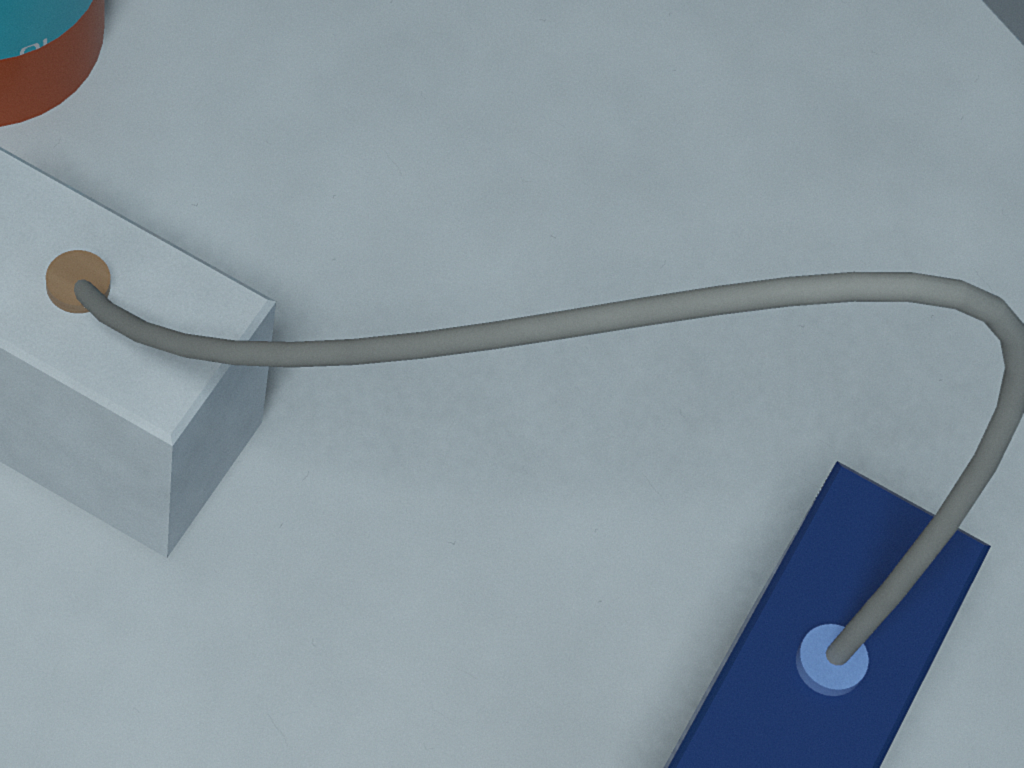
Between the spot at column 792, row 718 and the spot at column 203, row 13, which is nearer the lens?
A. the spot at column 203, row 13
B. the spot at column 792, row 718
B.
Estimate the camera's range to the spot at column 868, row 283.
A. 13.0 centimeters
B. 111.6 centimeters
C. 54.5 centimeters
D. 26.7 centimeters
C.
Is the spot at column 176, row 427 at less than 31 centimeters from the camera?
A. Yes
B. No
B.
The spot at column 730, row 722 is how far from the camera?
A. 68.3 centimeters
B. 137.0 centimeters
A.
